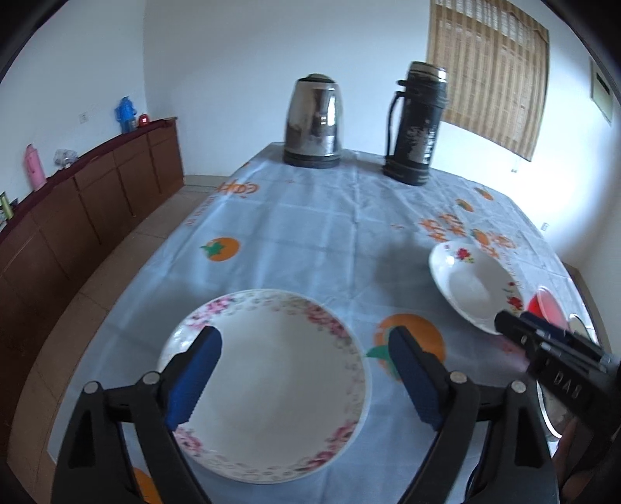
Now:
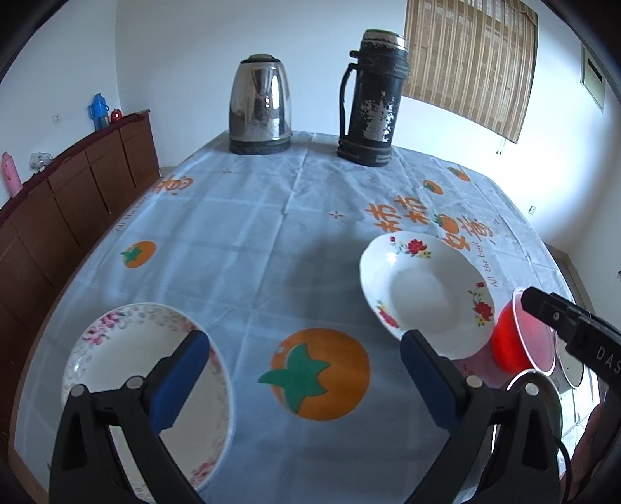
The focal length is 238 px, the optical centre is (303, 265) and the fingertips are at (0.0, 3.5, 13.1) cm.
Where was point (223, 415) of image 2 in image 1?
[357, 379]
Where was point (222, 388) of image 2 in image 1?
[353, 357]
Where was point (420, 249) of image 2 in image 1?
[465, 255]
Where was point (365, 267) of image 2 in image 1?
[434, 268]
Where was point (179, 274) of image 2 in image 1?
[273, 268]
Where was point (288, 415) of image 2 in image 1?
[392, 382]
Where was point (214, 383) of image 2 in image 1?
[339, 354]
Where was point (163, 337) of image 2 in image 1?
[280, 321]
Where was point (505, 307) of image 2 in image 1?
[530, 301]
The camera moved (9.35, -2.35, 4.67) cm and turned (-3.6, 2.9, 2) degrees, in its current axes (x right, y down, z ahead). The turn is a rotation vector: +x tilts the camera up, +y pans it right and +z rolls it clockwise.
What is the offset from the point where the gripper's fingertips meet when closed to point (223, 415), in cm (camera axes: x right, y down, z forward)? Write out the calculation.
In image 1: (357, 379)
Lens distortion: too large to triangulate
Depth ≈ 13.6 cm
Right of the camera ≈ -5.6 cm
Down from the camera ≈ 10.6 cm
From the fingertips = (right, down, depth) - fingertips = (-5.6, 10.6, 13.6) - (0.0, 3.5, 13.1) = (-5.6, 7.1, 0.5) cm
Is that point where the fingertips would close? no
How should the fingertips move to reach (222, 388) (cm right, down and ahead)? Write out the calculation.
In image 1: (353, 357)
Lens distortion: too large to triangulate
Depth ≈ 14.4 cm
Right of the camera ≈ -5.7 cm
Down from the camera ≈ 8.7 cm
From the fingertips = (right, down, depth) - fingertips = (-5.7, 8.7, 14.4) - (0.0, 3.5, 13.1) = (-5.7, 5.2, 1.3) cm
Is that point where the fingertips would close? no
